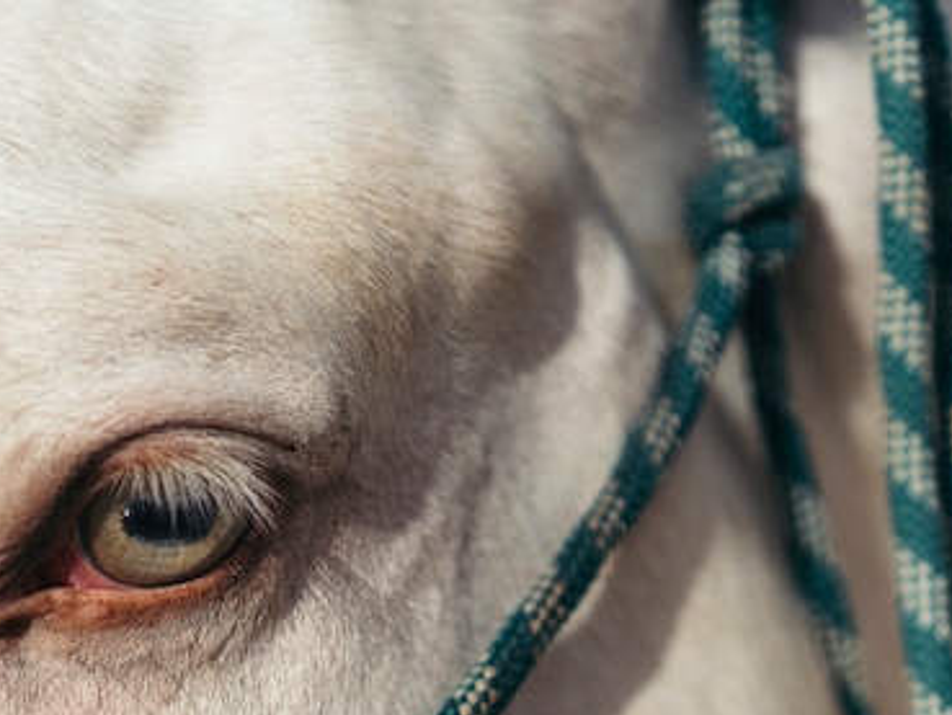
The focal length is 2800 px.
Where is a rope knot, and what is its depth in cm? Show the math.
Position in the image: (749, 205)
Opposite edges: (687, 220), (801, 192)
Size in pixels = sqrt((801 - 687)^2 + (220 - 192)^2) = 117 px
Real size ≈ 2.0 cm
Distance = focal length * real size / size in pixels = 2800 * 2.0 / 117 = 47.9 cm
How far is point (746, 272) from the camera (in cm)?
47.6
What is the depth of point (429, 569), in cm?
42.8
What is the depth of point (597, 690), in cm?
44.8
